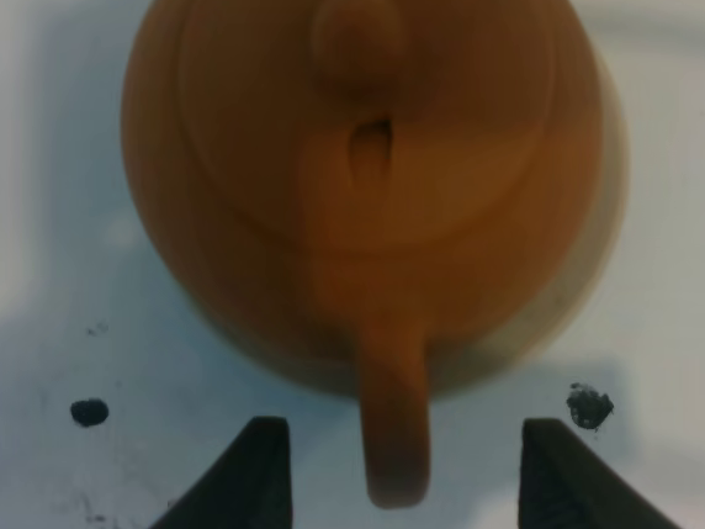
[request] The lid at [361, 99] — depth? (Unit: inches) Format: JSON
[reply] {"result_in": 4.3}
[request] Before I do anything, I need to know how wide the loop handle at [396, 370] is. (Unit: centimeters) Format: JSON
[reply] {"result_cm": 1.0}
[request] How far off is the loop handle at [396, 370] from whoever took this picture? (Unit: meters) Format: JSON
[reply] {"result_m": 0.114}
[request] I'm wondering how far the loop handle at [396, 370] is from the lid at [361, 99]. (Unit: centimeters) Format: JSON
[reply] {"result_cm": 4.1}
